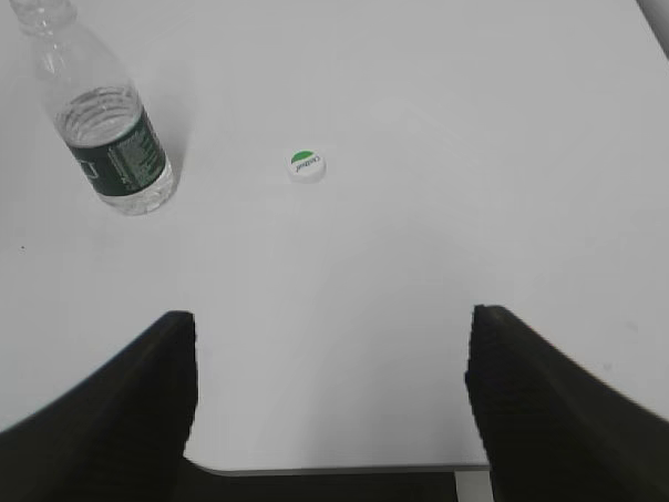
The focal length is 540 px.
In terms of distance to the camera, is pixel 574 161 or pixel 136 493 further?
pixel 574 161

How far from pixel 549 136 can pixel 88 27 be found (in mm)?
461

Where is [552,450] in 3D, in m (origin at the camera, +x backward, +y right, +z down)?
(-0.083, 0.033, 0.030)

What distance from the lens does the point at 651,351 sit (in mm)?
347

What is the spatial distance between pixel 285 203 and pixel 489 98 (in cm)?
21.1

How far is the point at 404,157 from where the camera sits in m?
0.44

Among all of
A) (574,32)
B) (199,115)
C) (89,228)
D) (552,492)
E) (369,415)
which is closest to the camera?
(552,492)

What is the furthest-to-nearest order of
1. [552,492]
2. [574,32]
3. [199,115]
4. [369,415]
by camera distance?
[574,32] → [199,115] → [369,415] → [552,492]

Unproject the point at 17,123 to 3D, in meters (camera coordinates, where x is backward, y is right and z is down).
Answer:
(-0.475, -0.275, -0.111)

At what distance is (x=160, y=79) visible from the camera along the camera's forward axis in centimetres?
50.6

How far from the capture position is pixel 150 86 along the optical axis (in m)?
0.50

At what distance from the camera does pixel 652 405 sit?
328 mm

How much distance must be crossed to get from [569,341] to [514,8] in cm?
37.1

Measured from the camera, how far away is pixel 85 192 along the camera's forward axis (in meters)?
0.43

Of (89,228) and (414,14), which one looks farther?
(414,14)

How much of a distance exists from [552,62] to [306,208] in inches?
11.08

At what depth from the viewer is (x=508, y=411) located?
10.0 cm

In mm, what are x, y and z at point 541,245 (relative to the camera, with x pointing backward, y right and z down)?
(-393, 149, -4)

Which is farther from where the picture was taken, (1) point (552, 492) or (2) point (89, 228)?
(2) point (89, 228)

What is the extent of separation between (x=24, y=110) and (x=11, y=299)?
0.20m

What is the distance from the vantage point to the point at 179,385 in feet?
0.36

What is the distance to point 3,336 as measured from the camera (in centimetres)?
36.3

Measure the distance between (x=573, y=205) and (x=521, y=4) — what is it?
263 mm
